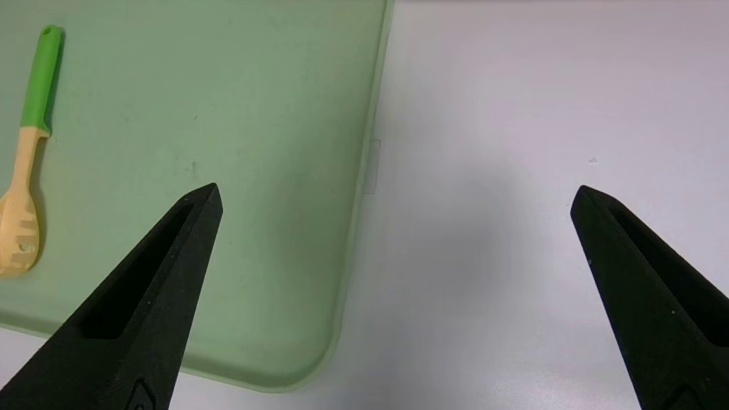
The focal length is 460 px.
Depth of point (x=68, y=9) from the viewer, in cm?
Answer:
Close to 32.6 centimeters.
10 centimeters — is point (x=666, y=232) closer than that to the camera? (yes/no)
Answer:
no
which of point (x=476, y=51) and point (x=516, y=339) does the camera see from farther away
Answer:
Point (x=476, y=51) is the farther one.
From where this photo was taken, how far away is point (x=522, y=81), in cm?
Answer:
Estimated at 24.5 centimeters.
